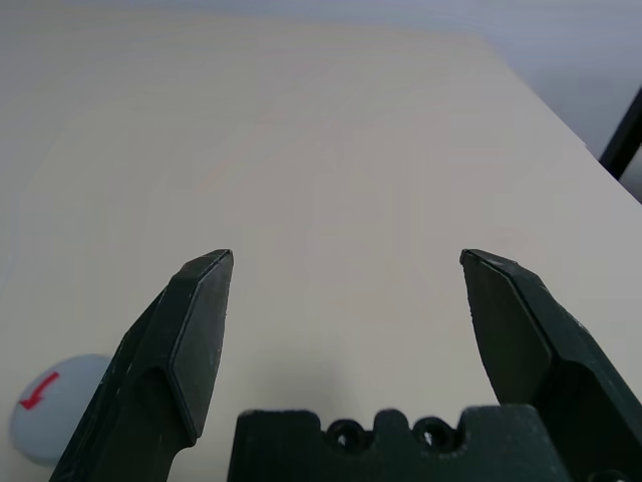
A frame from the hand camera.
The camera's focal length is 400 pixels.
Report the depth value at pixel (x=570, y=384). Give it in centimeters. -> Looks like 7.5 cm.
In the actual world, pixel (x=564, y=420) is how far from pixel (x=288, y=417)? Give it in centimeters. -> They're about 5.6 cm apart.
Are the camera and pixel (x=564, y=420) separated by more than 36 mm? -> Yes.
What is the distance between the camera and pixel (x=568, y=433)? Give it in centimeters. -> I'd say 7.6 cm.
